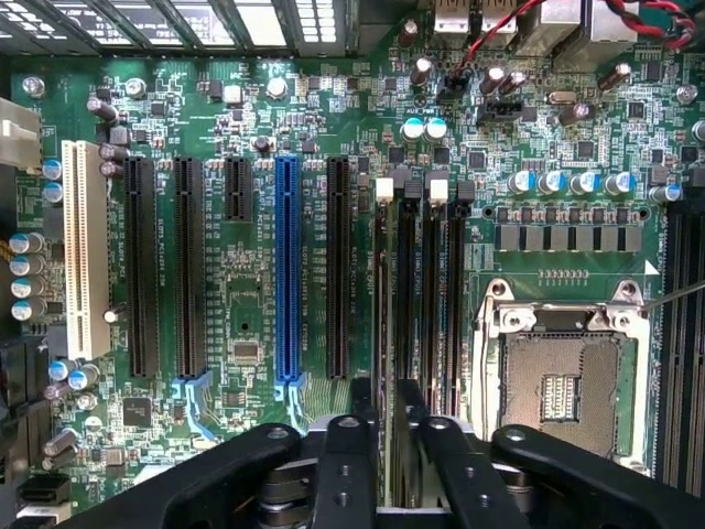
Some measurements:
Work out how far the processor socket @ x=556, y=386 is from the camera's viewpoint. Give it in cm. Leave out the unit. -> 19
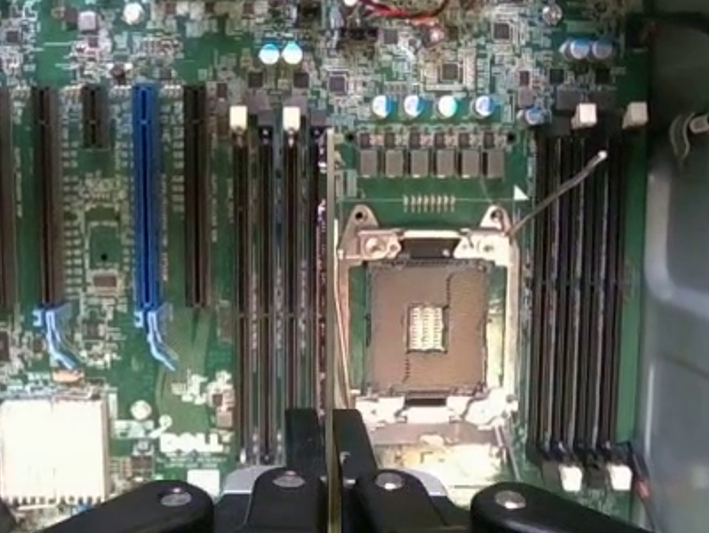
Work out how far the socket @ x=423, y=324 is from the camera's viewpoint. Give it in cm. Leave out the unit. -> 30
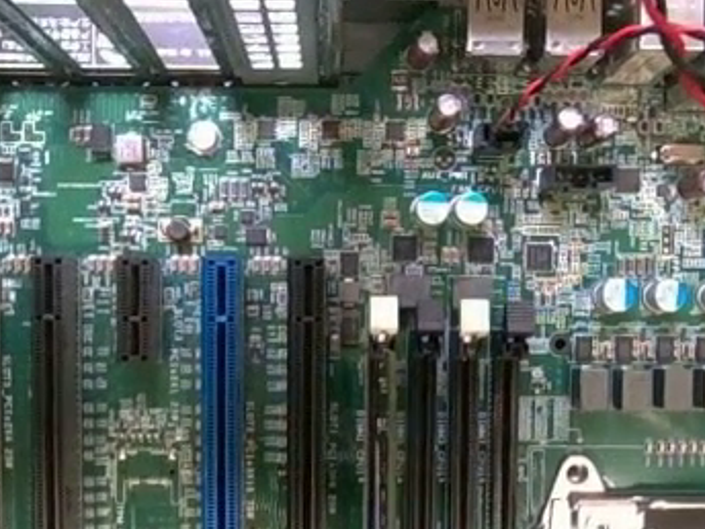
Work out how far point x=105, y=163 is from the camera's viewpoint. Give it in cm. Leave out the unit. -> 20
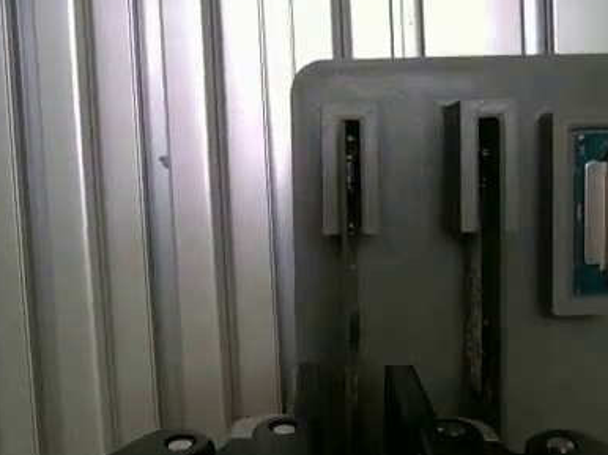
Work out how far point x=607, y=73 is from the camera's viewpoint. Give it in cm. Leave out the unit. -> 18
